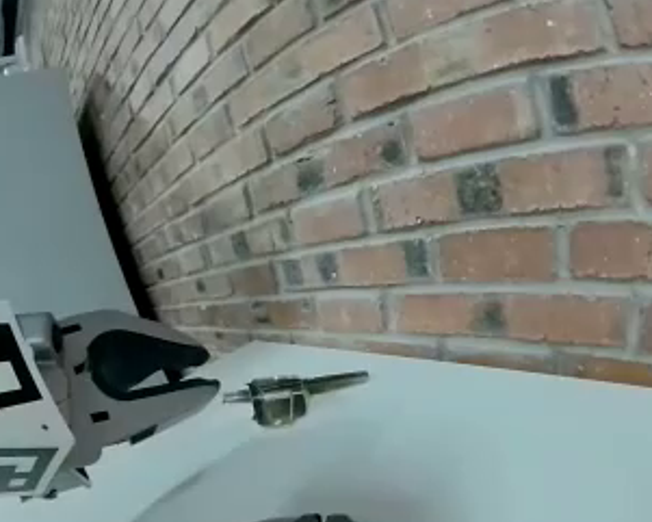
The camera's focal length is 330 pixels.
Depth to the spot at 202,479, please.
Close to 23.0 cm.
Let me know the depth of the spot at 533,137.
The camera is 24.4 cm from the spot at 533,137.
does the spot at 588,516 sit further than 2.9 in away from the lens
yep
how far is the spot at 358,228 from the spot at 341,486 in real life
It comes to 26.9 cm.
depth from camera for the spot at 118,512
That's 20.2 cm.
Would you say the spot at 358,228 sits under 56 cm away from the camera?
yep
